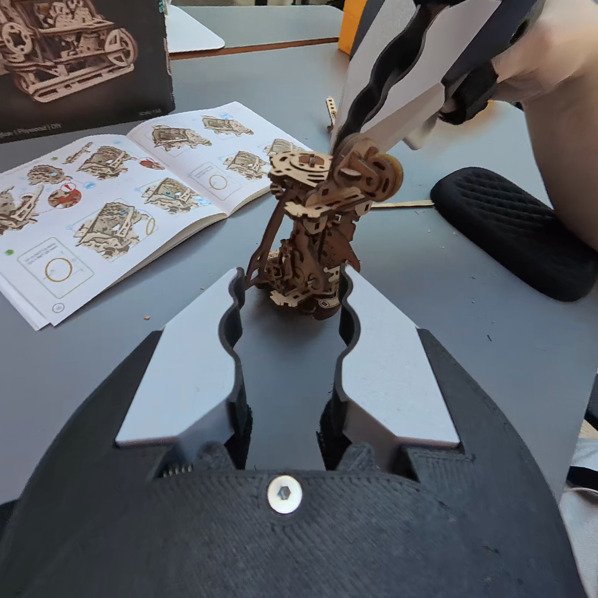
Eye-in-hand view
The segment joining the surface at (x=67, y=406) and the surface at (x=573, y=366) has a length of 0.362 m.
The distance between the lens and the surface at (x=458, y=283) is 0.268 m.
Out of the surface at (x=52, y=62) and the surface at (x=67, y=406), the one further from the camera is the surface at (x=52, y=62).
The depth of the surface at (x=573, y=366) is 0.244 m.
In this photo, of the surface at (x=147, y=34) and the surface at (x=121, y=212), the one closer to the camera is the surface at (x=121, y=212).
